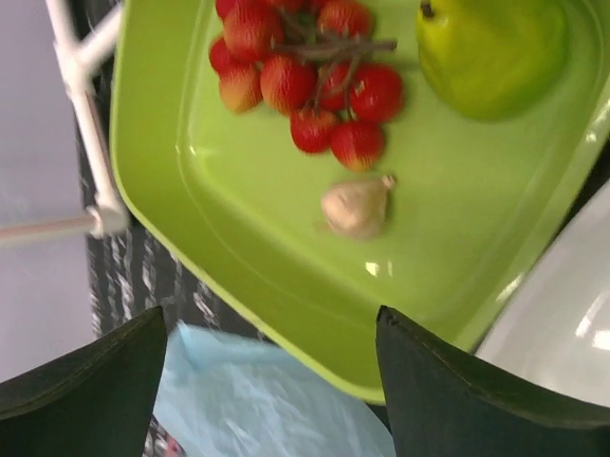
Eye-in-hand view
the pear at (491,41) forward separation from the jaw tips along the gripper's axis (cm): 12.9
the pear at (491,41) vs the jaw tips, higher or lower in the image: higher
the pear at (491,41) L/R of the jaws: right
